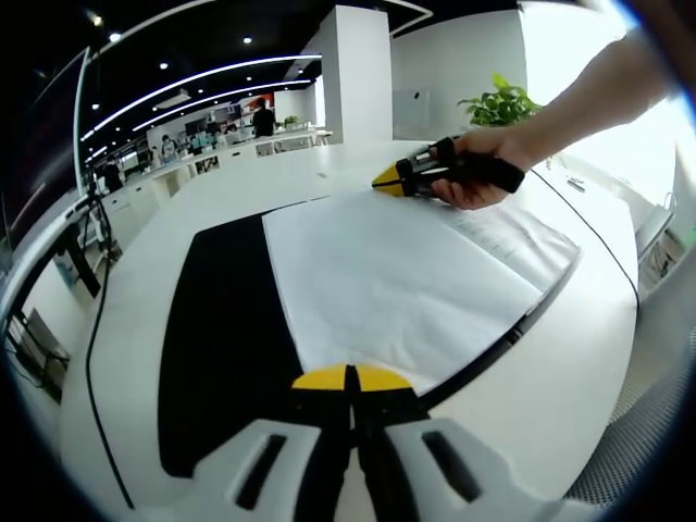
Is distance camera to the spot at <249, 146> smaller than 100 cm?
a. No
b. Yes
a
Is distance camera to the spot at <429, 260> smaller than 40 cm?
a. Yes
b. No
a
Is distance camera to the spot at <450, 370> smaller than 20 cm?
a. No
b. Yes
b
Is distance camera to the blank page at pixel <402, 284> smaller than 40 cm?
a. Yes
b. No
a
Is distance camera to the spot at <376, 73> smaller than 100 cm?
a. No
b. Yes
a
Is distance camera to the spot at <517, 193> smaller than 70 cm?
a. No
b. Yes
b
